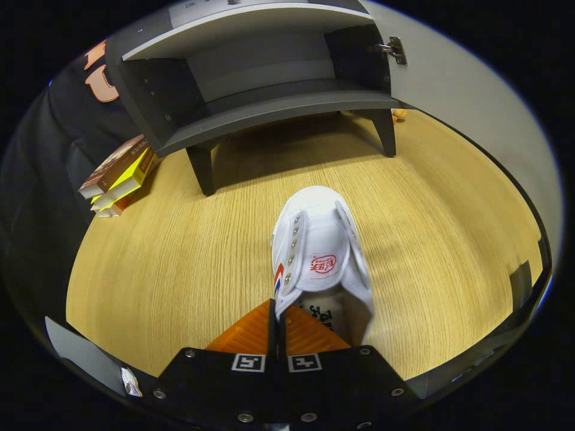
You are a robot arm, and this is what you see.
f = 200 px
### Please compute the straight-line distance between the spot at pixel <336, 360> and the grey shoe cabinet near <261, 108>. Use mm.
Approximately 301 mm.

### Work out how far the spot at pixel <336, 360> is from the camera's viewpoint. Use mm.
Roughly 59 mm from the viewpoint.

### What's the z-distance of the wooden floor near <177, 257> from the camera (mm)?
About 245 mm.

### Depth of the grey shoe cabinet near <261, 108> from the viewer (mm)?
Approximately 231 mm.

